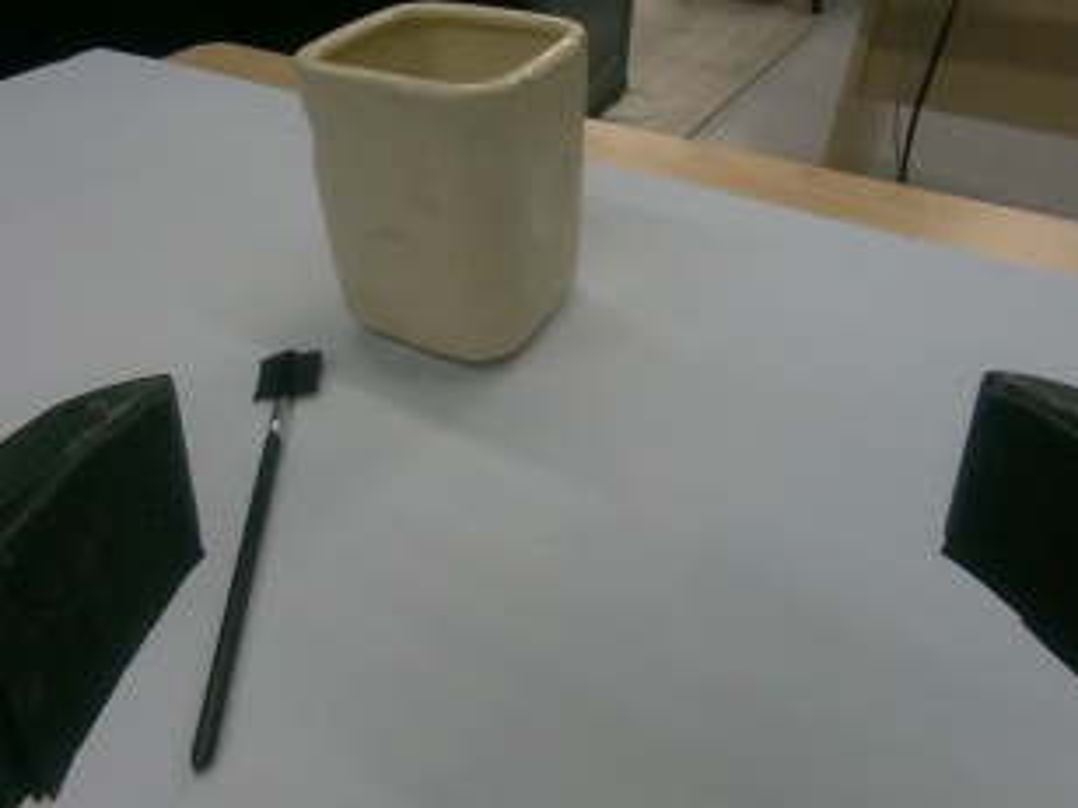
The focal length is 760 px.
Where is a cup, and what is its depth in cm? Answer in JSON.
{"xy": [453, 173], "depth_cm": 23.8}
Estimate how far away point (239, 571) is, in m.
0.226
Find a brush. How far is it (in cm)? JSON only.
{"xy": [246, 561], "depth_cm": 22.9}
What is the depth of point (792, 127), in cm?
209.8
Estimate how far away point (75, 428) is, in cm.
7.2
